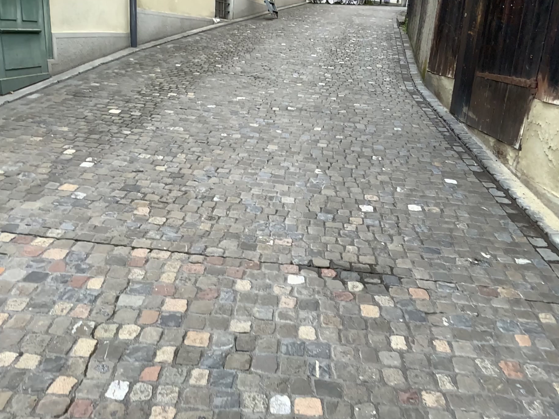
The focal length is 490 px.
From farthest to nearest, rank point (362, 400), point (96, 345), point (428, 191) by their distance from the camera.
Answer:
point (428, 191)
point (96, 345)
point (362, 400)

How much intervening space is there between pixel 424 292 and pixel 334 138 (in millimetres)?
2417

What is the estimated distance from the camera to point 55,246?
259 cm

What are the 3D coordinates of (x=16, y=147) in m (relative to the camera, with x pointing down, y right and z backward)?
(-0.50, -2.11, -3.90)

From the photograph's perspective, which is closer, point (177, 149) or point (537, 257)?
point (537, 257)

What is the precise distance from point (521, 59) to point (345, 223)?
227 cm

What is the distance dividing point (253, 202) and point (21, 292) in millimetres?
1535

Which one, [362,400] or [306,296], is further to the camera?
[306,296]

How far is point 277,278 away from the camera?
2.50m

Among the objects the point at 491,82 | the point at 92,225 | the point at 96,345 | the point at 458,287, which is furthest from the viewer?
the point at 491,82

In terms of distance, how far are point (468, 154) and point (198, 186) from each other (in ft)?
8.68

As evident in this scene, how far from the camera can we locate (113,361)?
6.23 ft

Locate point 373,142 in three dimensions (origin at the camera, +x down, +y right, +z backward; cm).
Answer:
(-63, 89, -466)

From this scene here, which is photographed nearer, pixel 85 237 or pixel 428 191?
pixel 85 237

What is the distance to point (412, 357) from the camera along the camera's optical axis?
2082mm

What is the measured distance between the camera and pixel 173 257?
2582 mm

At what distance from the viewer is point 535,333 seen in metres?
2.30

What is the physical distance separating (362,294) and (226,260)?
0.73 meters

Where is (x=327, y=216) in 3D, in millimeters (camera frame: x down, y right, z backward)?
(45, 314, -3220)

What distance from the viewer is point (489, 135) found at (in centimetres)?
457

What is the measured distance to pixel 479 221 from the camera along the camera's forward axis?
336cm

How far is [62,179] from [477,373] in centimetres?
279

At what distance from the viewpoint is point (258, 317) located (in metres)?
2.22
